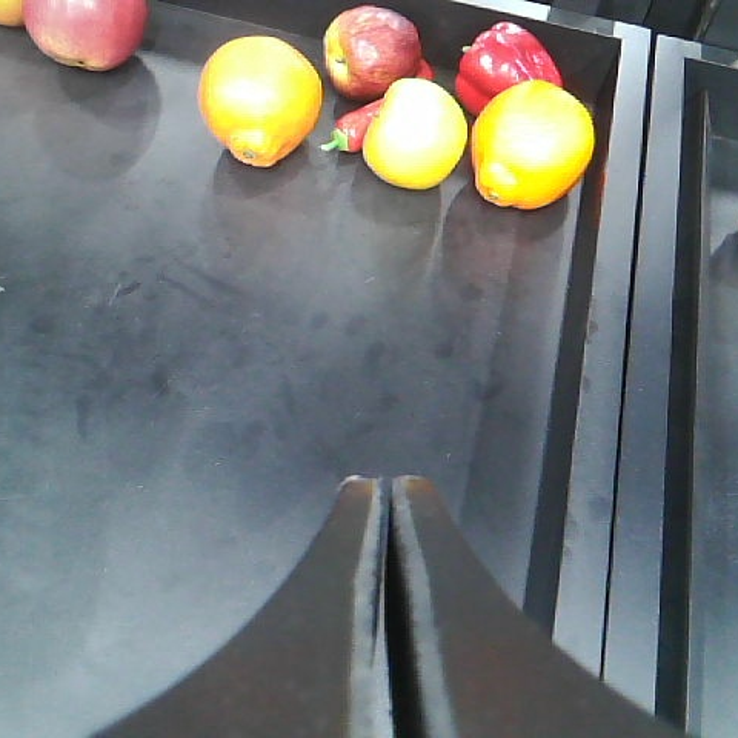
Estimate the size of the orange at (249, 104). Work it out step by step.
Physical size ≈ 8.8 cm
Edges: (217, 137), (300, 54)
Apparent size = √((300 − 217)² + (137 − 54)²) = 117 px
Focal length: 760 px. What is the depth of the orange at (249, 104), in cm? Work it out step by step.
Depth = focal length × physical size / apparent size = 760 × 8.8 / 117 = 57.2 cm
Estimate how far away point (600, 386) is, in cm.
45.2
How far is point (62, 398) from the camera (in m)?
0.481
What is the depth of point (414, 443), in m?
0.491
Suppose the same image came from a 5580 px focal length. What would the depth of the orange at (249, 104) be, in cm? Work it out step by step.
Depth = focal length × physical size / apparent size = 5580 × 8.8 / 117 = 419.7 cm
